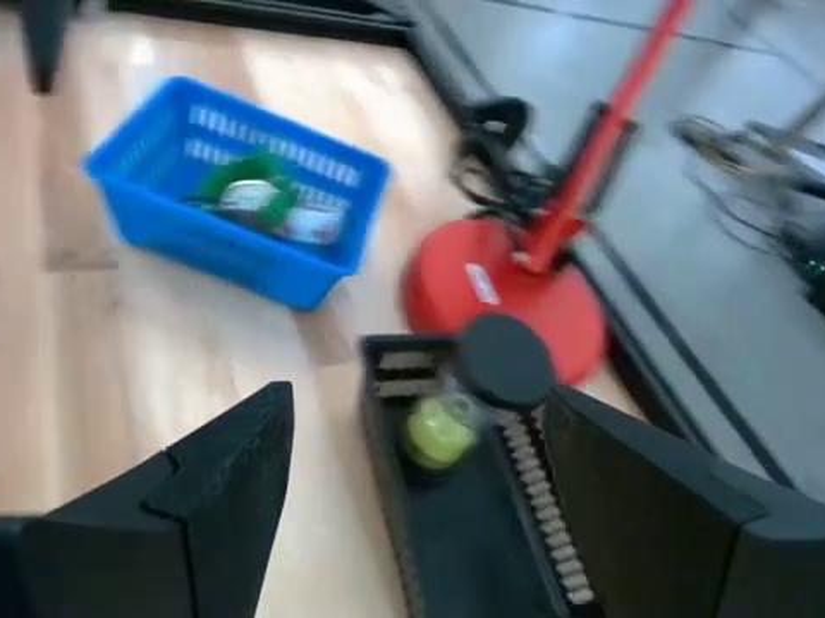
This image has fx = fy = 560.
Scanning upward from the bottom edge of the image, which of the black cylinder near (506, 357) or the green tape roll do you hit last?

The green tape roll

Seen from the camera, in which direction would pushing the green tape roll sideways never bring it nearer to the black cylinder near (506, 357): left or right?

Left

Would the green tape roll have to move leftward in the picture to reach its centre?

No

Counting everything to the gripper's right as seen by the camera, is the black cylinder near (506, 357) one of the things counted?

Yes

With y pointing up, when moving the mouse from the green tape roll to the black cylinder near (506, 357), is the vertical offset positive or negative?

Negative

